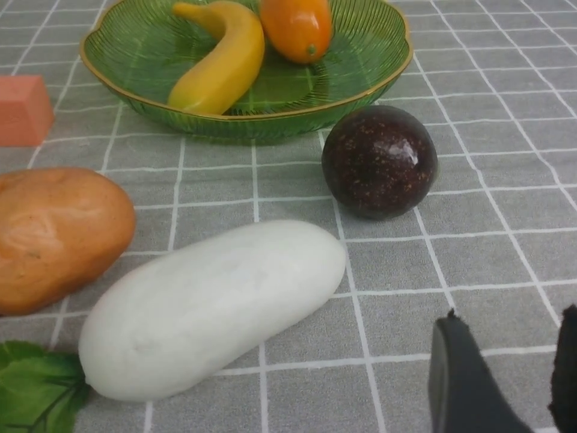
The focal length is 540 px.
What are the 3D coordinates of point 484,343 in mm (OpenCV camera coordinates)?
(93, 60, 256)

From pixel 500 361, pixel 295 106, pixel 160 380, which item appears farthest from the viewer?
pixel 295 106

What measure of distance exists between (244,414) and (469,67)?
35.8 cm

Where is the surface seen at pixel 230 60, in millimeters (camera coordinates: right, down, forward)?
(-42, -113, 399)

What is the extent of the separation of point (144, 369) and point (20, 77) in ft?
0.867

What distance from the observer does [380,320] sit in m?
0.267

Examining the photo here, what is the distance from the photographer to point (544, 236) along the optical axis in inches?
12.17

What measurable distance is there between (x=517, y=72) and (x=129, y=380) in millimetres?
396

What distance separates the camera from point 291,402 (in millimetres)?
235

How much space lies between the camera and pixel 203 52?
19.23 inches

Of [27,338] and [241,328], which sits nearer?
[241,328]

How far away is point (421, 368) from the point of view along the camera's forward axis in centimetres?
24.6

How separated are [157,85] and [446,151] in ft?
0.767

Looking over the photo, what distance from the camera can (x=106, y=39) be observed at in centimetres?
43.9

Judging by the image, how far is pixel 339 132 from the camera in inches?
11.93

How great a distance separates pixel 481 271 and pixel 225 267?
142 mm

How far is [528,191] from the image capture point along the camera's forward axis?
340 mm

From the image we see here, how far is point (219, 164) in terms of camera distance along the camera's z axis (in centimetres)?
36.5

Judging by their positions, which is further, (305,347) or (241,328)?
(305,347)

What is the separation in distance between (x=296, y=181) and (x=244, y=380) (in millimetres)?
147

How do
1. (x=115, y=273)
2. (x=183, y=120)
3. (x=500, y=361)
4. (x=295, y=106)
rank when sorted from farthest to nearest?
(x=295, y=106)
(x=183, y=120)
(x=115, y=273)
(x=500, y=361)

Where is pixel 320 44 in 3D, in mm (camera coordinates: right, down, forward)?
(26, -139, 444)

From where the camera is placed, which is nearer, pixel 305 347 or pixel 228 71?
pixel 305 347
